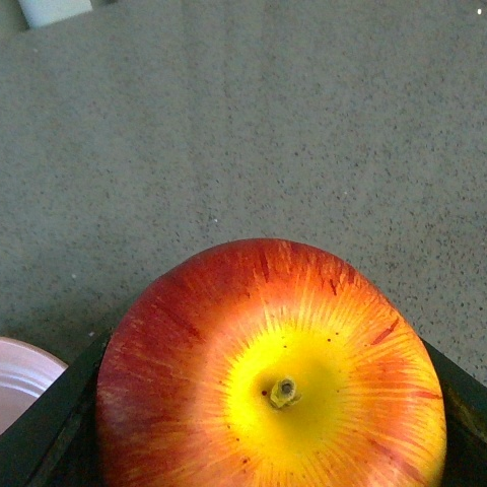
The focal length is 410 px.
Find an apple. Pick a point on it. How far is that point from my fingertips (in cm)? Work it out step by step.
Where the fingertips would meet: pixel (247, 334), depth ~ 10.2 cm
Apple: pixel (260, 367), depth ~ 7.0 cm
Ahead = object depth - fingertip depth = 7.0 - 10.2 = -3.2 cm
Right of the fingertips ~ -0.1 cm
Down from the fingertips ~ -0.1 cm
Total distance = sqrt(ahead**2 + right**2 + down**2) = sqrt((-3.2)**2 + (-0.1)**2 + (-0.1)**2) = 3.2 cm
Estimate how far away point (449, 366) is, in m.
0.082
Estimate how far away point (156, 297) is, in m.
0.076
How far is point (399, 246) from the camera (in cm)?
27.3
